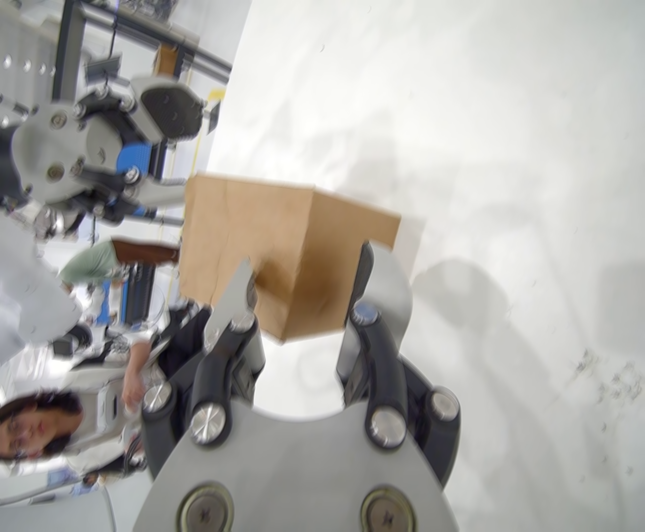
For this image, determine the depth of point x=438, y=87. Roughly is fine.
144 mm
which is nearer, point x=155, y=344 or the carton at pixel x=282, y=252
The carton at pixel x=282, y=252
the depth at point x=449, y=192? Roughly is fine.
139 mm
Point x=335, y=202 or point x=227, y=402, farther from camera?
Point x=335, y=202
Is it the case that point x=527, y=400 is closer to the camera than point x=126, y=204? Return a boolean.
True
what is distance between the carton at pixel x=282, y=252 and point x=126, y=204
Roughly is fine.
129 mm
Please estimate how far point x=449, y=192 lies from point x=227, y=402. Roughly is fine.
151 mm
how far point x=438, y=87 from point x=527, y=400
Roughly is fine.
182 mm
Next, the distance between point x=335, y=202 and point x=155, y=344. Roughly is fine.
1216 mm
